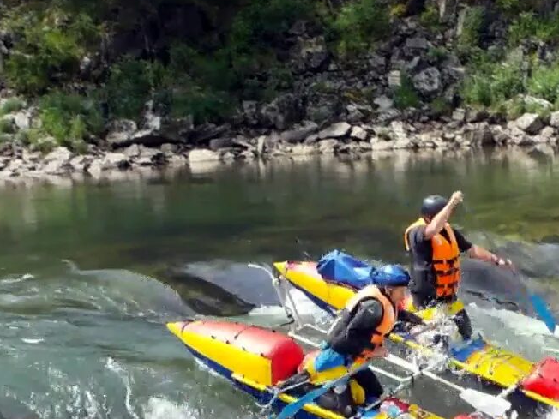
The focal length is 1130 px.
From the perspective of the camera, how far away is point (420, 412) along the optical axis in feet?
29.2

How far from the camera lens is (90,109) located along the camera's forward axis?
2864 centimetres

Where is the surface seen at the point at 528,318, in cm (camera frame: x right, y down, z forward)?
(267, 117, 1194)

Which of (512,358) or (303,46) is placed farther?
(303,46)

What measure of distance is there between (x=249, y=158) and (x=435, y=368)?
1761cm

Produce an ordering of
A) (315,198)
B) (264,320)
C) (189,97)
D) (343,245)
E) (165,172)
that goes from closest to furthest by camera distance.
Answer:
1. (264,320)
2. (343,245)
3. (315,198)
4. (165,172)
5. (189,97)

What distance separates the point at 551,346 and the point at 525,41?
73.4ft

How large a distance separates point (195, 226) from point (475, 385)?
781 cm

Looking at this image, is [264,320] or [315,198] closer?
[264,320]

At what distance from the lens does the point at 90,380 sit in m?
9.42

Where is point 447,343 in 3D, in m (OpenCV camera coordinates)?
(1.41, 1.13, 9.43)

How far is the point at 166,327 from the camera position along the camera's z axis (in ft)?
36.2

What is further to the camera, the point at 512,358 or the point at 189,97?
the point at 189,97

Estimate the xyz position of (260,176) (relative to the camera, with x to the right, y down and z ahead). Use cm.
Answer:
(-37, -65, 2288)

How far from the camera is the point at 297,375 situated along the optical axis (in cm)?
904

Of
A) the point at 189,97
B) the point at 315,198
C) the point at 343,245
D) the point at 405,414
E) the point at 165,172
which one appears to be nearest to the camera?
the point at 405,414

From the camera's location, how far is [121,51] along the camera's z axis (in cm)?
3110

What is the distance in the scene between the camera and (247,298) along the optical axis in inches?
503

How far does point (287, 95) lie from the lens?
30092mm

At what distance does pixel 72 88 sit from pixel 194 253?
1650cm

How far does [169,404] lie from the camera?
9124 mm

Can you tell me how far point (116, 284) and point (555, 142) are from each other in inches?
645

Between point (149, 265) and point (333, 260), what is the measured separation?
2.72 m
